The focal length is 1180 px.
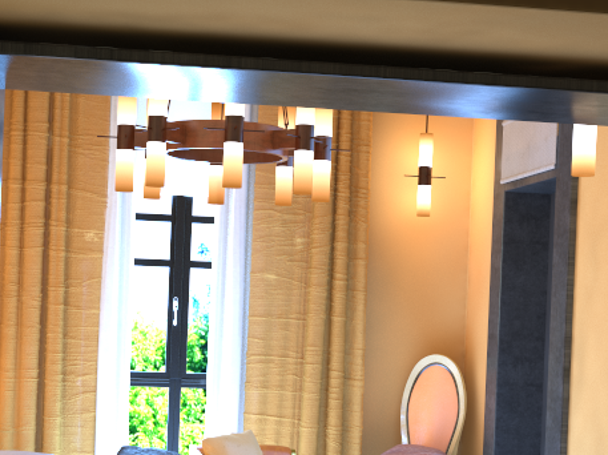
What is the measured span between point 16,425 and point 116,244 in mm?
1278

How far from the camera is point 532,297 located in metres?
7.08

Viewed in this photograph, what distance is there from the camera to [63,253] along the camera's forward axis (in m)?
7.27

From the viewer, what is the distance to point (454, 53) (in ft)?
11.5

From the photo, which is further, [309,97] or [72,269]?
[72,269]

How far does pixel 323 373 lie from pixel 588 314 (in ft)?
7.30

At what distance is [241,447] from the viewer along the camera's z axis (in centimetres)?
652

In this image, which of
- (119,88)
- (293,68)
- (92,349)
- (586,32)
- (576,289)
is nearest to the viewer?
(586,32)

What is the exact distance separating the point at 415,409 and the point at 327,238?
48.8 inches

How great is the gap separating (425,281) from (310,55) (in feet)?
14.3

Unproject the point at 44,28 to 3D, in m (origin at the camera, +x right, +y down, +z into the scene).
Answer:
(-0.74, -0.56, 3.38)

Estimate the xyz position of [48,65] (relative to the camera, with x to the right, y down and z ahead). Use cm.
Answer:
(-74, -47, 345)

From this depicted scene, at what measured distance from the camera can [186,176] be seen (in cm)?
784

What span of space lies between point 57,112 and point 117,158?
182 centimetres

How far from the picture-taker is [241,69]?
3411mm

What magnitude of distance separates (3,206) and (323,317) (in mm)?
2115

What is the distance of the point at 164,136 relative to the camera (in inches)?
211

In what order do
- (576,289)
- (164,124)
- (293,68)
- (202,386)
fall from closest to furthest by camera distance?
(293,68) → (164,124) → (576,289) → (202,386)

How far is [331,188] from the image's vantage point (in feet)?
24.7

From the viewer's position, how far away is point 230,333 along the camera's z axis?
7.44 m

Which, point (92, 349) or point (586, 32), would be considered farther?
point (92, 349)

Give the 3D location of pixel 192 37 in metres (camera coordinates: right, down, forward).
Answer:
(-0.32, -0.54, 3.43)

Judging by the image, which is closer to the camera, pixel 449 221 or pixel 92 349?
pixel 92 349
